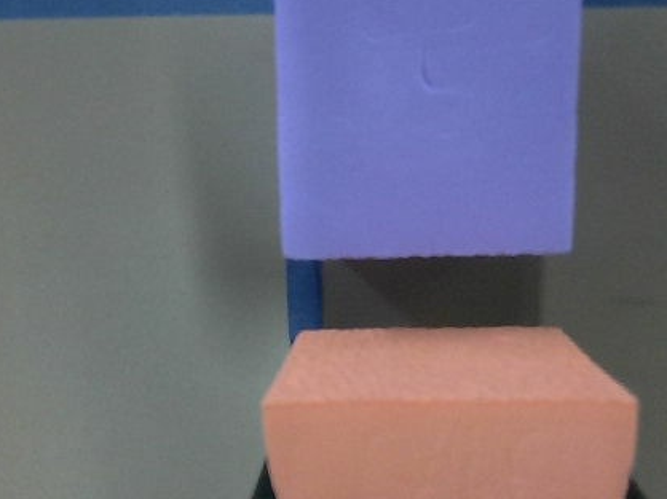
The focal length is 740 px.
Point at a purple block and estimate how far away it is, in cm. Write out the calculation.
Pixel: (428, 51)
Endpoints: (279, 100), (577, 94)
Apparent size = √((577 − 279)² + (100 − 94)²) = 298 px
Real size ≈ 5.5 cm
Distance = focal length × real size ÷ apparent size = 740 × 5.5 ÷ 298 = 13.7 cm
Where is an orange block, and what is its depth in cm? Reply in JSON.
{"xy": [453, 463], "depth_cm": 12.1}
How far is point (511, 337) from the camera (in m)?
0.155
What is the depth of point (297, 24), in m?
0.135
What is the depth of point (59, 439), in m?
0.221
